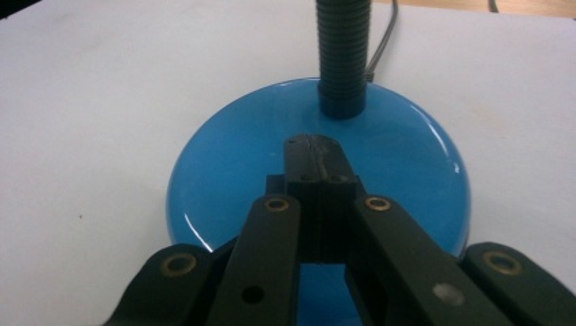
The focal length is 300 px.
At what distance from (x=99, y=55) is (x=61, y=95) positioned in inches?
2.55

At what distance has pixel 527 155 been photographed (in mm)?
152

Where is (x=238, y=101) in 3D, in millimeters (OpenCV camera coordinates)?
(-28, -35, 166)

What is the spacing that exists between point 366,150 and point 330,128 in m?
0.021

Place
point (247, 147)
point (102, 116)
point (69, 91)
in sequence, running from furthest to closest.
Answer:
point (69, 91)
point (102, 116)
point (247, 147)

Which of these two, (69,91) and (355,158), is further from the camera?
(69,91)

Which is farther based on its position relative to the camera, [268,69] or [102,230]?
[268,69]

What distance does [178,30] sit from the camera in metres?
0.298

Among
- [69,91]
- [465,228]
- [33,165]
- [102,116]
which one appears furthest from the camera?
[69,91]

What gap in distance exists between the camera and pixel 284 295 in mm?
48

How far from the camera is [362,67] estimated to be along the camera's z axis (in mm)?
133

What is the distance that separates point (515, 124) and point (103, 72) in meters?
0.311

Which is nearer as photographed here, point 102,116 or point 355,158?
point 355,158

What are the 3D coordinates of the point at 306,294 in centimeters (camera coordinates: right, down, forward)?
(0.6, 4.2, 9.4)

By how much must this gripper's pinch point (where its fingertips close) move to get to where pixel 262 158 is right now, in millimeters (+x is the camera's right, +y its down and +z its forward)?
(-20, -9, 24)

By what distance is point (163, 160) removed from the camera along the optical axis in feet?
0.587

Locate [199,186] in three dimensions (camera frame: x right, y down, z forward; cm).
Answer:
(-3.9, 1.1, 13.1)

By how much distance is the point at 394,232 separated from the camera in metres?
0.063

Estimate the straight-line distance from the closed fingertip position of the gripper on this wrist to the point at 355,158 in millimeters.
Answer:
30

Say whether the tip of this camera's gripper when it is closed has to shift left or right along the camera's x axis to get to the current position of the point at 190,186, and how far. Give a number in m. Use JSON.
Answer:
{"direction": "left", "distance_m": 0.052}

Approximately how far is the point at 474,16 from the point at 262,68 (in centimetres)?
18.8

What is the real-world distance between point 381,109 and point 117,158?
0.526 ft

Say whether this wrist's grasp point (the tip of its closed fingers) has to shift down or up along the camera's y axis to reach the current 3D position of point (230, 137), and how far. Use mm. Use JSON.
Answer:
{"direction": "up", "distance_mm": 19}

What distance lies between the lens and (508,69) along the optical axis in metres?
0.199

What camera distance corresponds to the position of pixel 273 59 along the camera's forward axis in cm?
24.1

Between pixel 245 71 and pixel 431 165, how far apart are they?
0.162 metres

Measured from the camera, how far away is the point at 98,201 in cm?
16.4
